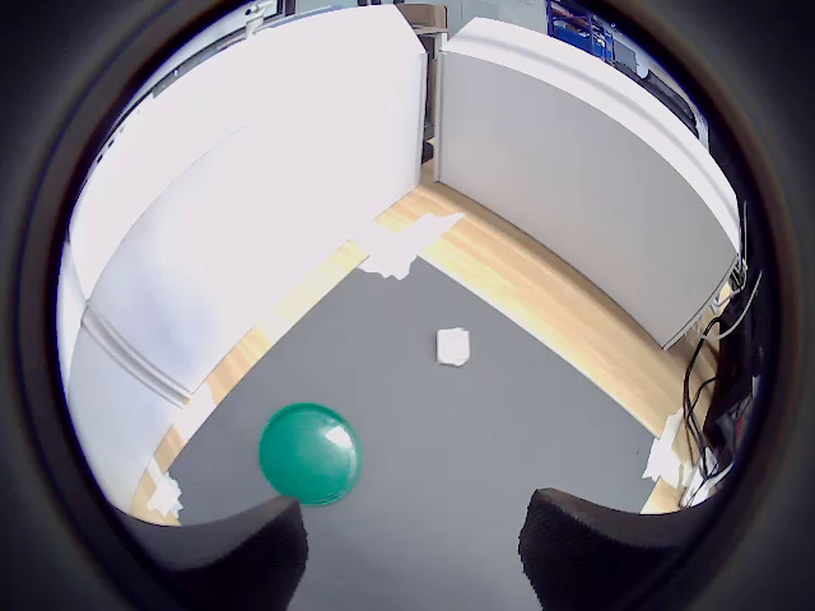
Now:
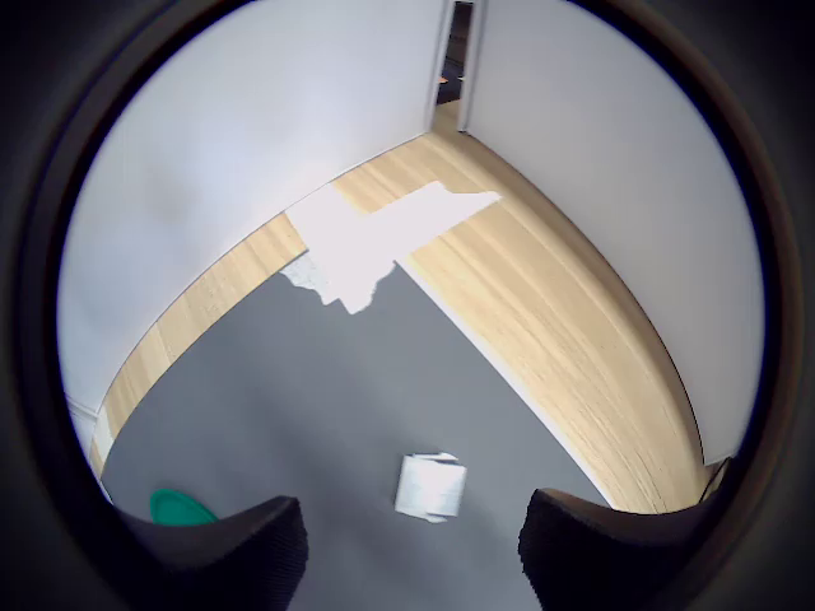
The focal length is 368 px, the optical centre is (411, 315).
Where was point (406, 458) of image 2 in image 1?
[438, 332]
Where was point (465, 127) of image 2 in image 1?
[439, 178]
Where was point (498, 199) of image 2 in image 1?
[463, 216]
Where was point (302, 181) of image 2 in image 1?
[358, 221]
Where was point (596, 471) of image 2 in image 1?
[549, 340]
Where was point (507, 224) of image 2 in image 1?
[469, 228]
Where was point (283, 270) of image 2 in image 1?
[358, 266]
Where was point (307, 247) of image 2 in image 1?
[369, 254]
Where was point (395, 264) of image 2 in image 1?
[417, 255]
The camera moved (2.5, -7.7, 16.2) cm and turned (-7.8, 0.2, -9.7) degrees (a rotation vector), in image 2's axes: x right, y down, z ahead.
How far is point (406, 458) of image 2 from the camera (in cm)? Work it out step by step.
In image 1: (438, 332)
Lens distortion: too large to triangulate
Depth ≈ 13.1 cm
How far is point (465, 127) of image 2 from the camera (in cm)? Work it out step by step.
In image 1: (439, 178)
Lens distortion: too large to triangulate
Depth ≈ 20.8 cm
